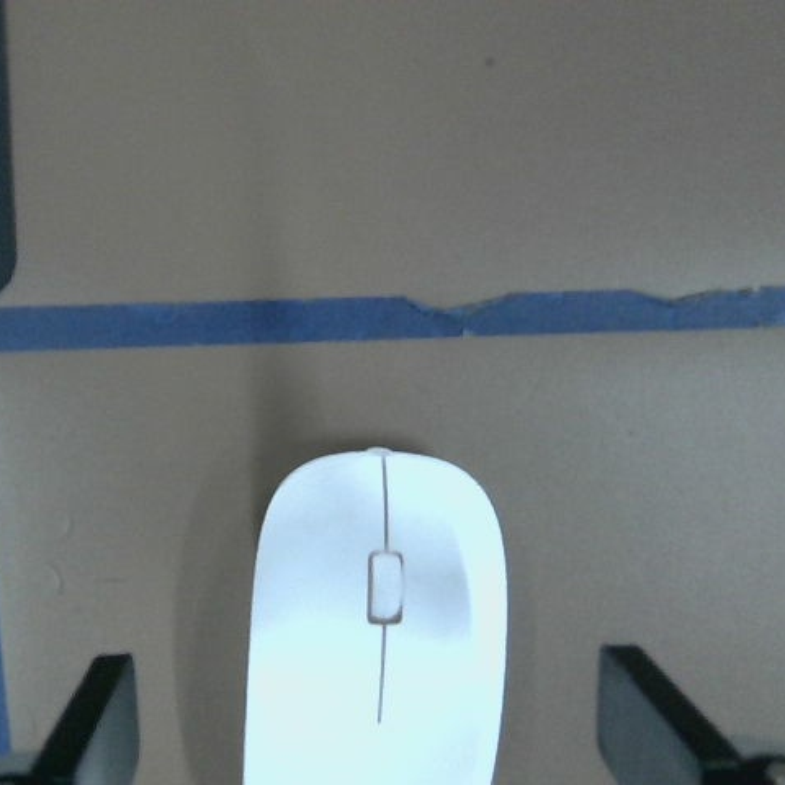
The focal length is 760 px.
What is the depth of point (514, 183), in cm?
16.9
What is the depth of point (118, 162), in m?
0.162
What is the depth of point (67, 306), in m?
0.167
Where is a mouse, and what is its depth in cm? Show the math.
Location: (376, 638)
Edge pixels: (252, 616), (506, 616)
Apparent size = 506 - 252 = 254 px
Real size ~ 5.6 cm
Depth = focal length * real size / apparent size = 760 * 5.6 / 254 = 16.8 cm
